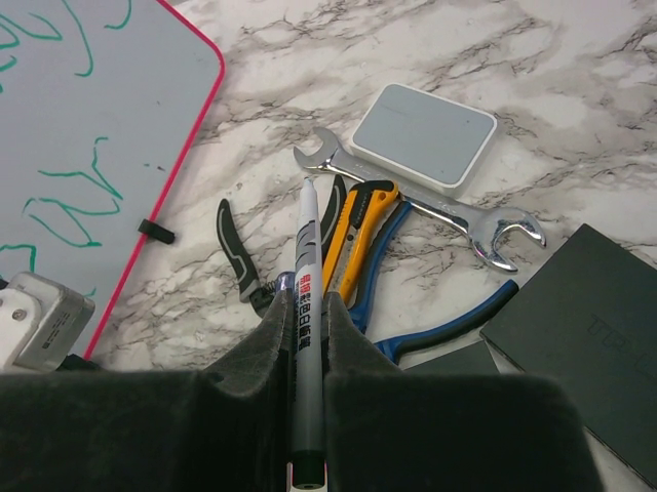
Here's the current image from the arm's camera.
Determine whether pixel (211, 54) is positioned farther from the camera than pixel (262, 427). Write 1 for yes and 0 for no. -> 1
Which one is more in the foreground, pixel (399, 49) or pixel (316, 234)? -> Pixel (316, 234)
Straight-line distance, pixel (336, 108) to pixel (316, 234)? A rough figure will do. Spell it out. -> Two hundred fifty-seven millimetres
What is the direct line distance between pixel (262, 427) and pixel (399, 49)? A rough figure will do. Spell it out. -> Three hundred ninety-two millimetres
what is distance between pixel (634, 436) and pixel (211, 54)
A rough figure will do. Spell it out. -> Four hundred sixty-two millimetres
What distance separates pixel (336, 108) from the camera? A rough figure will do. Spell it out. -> Three hundred eighty-three millimetres
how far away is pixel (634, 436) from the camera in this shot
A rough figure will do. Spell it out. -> Two hundred twenty millimetres
